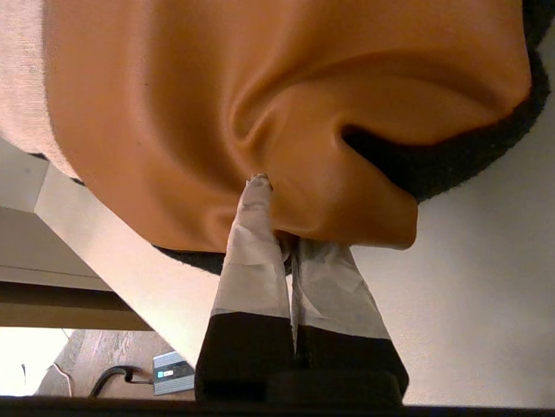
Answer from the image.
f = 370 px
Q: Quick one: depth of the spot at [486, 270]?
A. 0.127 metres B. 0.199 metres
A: A
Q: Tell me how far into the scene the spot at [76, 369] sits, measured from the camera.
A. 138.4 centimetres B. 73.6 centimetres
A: A
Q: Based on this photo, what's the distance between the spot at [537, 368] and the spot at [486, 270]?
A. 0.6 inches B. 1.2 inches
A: B
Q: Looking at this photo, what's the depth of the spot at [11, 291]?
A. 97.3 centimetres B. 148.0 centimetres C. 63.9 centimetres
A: C
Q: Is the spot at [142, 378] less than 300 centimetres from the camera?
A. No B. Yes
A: B
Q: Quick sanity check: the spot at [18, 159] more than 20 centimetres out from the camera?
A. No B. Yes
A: B
